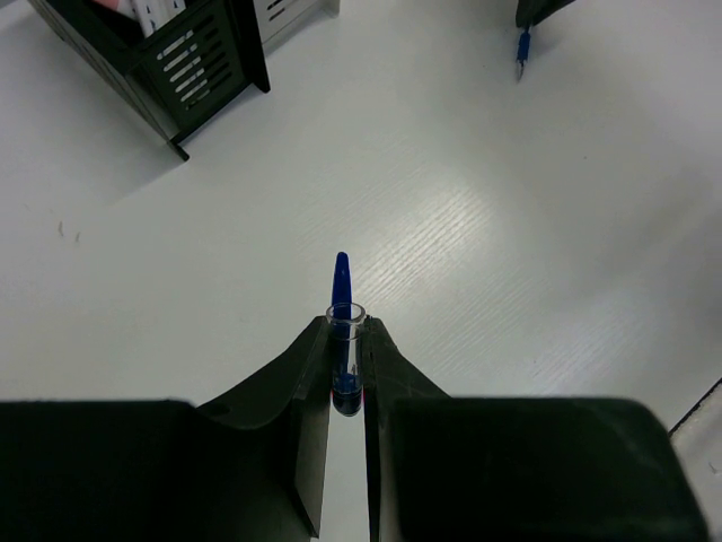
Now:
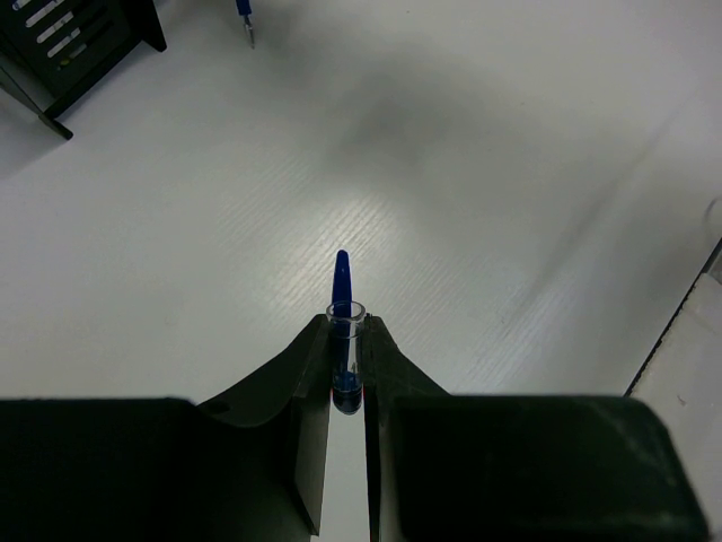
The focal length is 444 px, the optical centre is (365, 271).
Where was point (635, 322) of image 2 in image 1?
[673, 382]
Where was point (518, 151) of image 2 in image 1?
[573, 203]
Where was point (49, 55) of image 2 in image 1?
[181, 98]
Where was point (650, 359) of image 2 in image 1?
[684, 421]
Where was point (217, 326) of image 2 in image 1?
[280, 329]
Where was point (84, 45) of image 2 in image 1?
[208, 90]
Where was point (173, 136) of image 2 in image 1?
[266, 164]
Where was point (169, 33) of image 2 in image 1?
[273, 79]
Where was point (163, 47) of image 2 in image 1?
[267, 89]
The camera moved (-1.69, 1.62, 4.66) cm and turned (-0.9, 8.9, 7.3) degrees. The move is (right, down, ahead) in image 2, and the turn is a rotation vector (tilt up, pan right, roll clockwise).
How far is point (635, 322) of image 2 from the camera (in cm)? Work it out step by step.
In image 1: (673, 382)
Lens distortion: small
Corrected for the turn = (673, 382) rotated by (0.9, -8.9, -7.3) degrees = (589, 333)
Disparity in x = 589 - 635 = -46 px
Pixels from centre = 589 - 365 = 224 px
Depth = (focal length * move right - pixels from centre * move ahead) / disparity = (444 * (-1.69) - 224 * 4.66) / (-46) = (-750.36 - 1043.84) / (-46) = -1794.2 / (-46) = 39.0 cm
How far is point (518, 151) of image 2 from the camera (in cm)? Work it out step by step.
In image 1: (573, 203)
Lens distortion: small
Corrected for the turn = (573, 203) rotated by (0.9, -8.9, -7.3) degrees = (485, 180)
Disparity in x = 485 - 518 = -33 px
Pixels from centre = 485 - 365 = 120 px
Depth = (focal length * move right - pixels from centre * move ahead) / disparity = (444 * (-1.69) - 120 * 4.66) / (-33) = (-750.36 - 559.2) / (-33) = -1309.56 / (-33) = 39.7 cm
